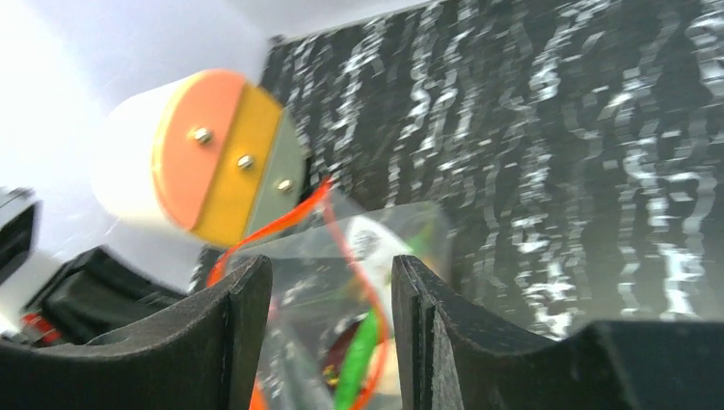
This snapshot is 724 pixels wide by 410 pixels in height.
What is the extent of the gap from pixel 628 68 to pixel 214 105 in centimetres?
47.7

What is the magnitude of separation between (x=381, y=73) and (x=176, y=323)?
2.099ft

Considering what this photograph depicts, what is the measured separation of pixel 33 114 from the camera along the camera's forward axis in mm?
581

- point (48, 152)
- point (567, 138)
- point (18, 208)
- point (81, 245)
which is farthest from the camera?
point (81, 245)

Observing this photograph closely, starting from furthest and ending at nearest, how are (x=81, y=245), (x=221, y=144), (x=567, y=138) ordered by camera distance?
(x=81, y=245)
(x=221, y=144)
(x=567, y=138)

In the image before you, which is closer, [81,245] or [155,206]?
[155,206]

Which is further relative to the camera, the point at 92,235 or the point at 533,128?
the point at 92,235

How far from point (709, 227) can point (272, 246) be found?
0.38 metres

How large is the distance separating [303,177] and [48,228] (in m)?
0.39

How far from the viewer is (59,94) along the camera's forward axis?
606 millimetres

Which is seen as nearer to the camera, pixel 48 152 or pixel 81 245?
pixel 48 152

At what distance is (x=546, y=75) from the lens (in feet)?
1.69

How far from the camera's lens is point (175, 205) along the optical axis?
47.7 cm

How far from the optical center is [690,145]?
404 mm

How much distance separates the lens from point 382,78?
2.189 feet

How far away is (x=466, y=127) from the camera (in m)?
0.55

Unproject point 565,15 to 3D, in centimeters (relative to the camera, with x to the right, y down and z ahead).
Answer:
(25.4, -23.7, 53.0)

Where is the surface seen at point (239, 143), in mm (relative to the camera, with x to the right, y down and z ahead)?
(-161, -81, 547)

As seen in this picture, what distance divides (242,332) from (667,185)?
1.441 ft

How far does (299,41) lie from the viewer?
0.83 meters

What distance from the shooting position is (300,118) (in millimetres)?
742

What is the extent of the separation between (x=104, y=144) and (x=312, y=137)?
12.05 inches

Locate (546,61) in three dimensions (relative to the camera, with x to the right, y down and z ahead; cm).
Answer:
(22.7, -17.7, 52.2)
